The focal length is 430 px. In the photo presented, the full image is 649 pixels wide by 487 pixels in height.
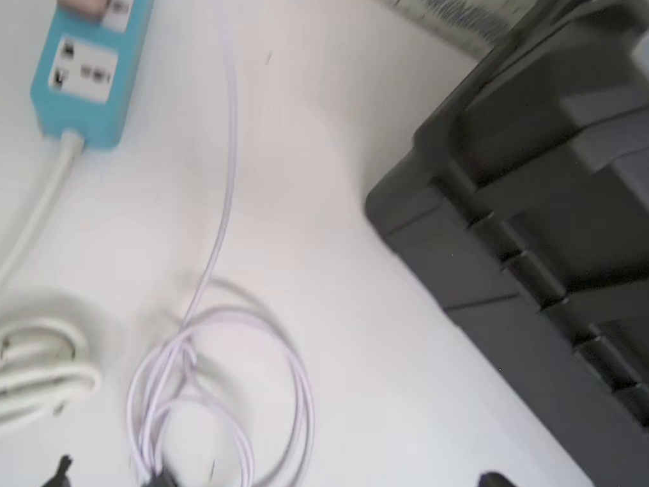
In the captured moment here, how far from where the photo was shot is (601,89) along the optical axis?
0.19 metres

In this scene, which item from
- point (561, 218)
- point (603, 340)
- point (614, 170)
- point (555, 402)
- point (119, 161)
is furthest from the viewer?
point (555, 402)

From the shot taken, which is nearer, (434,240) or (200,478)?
(200,478)

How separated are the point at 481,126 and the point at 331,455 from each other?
0.20m

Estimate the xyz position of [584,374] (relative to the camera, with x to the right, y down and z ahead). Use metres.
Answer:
(0.151, 0.073, 0.270)

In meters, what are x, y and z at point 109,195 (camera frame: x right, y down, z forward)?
(-0.139, -0.029, 0.262)

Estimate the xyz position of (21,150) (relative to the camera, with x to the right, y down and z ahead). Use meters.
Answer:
(-0.189, -0.054, 0.248)

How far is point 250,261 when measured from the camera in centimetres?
28.7

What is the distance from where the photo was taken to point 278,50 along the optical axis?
0.34 meters

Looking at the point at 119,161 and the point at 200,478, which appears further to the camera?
the point at 119,161

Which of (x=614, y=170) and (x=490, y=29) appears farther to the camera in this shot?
(x=490, y=29)

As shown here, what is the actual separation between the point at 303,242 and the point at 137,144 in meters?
0.13

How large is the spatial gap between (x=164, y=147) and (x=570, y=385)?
0.991ft

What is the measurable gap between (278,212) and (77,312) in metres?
0.14

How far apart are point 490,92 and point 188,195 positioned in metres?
0.19

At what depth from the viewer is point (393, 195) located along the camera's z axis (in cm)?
28.5

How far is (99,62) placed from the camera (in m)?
0.25

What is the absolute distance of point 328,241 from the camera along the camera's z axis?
31.4cm

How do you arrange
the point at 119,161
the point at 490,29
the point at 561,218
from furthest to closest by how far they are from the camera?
the point at 490,29, the point at 119,161, the point at 561,218

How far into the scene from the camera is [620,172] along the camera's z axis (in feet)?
0.63

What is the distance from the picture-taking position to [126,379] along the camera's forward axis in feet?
0.78

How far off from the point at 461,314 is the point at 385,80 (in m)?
0.19

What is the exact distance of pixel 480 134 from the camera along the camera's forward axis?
222 millimetres
